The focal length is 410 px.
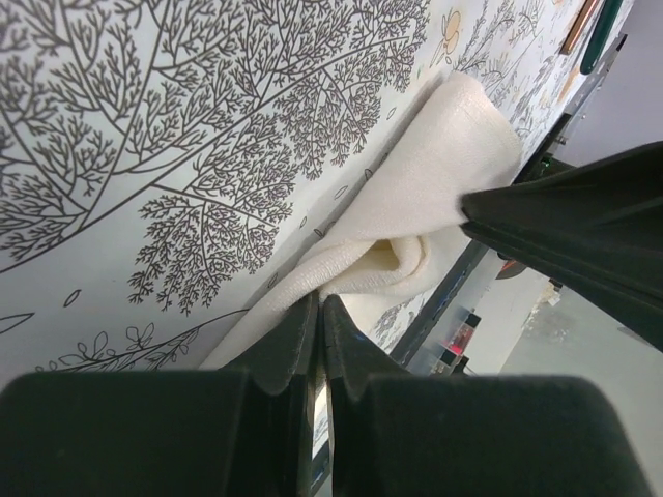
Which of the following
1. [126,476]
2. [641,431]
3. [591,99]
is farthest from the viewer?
[641,431]

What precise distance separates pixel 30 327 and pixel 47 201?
0.03m

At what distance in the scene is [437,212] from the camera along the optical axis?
144 mm

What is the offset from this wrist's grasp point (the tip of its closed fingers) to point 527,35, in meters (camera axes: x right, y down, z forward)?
(0.116, -0.139, 0.075)

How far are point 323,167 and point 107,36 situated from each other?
2.85 inches

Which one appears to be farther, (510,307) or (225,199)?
(510,307)

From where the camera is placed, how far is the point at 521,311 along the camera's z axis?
2458 millimetres

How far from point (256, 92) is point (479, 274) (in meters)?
0.61

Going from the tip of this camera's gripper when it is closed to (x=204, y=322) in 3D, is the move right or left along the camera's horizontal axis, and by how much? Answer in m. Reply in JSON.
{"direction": "left", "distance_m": 0.032}

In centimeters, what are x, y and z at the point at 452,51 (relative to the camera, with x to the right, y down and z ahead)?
(5.0, -7.8, 15.6)

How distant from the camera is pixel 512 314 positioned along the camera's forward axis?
96.25 inches

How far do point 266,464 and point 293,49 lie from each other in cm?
8.2

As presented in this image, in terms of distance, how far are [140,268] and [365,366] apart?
2.03 inches

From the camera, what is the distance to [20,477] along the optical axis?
0.095ft

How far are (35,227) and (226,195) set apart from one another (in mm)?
40

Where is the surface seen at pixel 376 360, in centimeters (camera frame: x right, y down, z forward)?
(1.1, 2.3, 8.4)

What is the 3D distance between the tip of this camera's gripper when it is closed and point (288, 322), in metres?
0.04

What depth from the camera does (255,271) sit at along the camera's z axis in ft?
0.40

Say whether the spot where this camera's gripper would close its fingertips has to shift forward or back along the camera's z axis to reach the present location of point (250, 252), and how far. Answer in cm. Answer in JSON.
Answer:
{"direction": "back", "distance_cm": 3.4}

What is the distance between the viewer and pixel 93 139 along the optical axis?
6.5 cm

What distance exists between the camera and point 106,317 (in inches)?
3.36

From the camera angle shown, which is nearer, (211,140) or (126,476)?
(126,476)

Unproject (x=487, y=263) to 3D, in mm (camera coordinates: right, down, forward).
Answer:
(265, 18, 655)

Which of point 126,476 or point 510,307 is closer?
point 126,476

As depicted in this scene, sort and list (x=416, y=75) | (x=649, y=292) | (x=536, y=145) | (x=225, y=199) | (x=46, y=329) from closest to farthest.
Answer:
(x=46, y=329) → (x=225, y=199) → (x=649, y=292) → (x=416, y=75) → (x=536, y=145)

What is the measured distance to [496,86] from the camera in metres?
0.23

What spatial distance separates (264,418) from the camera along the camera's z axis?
0.04 m
